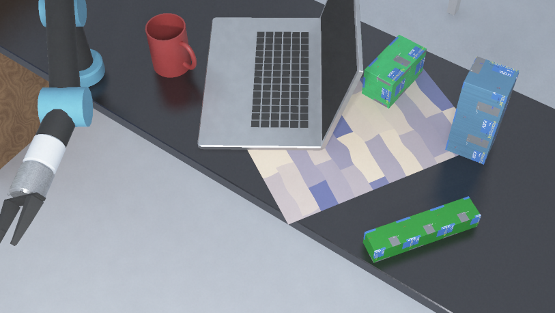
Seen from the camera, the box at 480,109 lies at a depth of 1.3m.
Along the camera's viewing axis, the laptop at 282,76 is 1.5m out.
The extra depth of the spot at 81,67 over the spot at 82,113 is 0.3m.
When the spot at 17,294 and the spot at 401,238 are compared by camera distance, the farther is the spot at 17,294.
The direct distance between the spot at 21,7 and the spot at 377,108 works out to 0.8m.
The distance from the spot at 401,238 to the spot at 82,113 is 0.6m.
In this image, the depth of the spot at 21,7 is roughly 1.7m.
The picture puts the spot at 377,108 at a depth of 1.5m.
